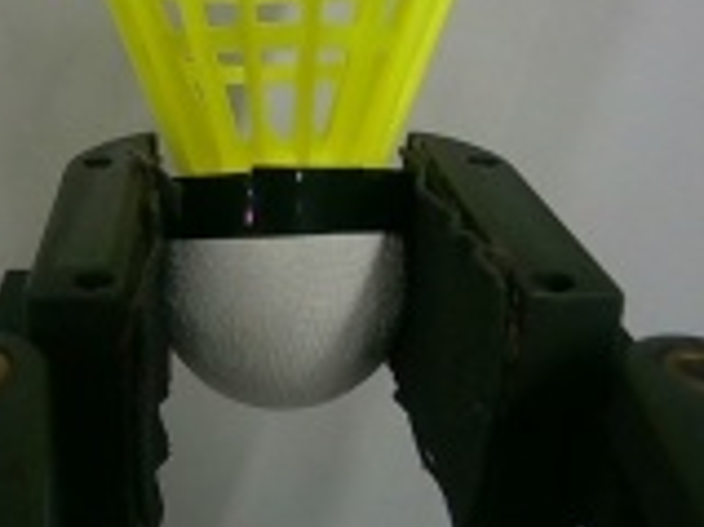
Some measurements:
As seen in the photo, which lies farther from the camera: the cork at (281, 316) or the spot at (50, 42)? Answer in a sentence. The spot at (50, 42) sits farther back.
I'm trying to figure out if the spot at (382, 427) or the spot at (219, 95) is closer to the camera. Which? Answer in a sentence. That's the spot at (219, 95).
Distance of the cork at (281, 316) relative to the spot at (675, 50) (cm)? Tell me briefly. roughly 11.0 centimetres
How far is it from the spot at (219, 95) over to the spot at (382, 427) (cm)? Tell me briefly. Straight line: 8.0 centimetres.
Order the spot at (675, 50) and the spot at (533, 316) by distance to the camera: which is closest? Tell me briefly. The spot at (533, 316), I think.
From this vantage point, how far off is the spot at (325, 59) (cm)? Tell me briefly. About 8.9 centimetres from the camera.
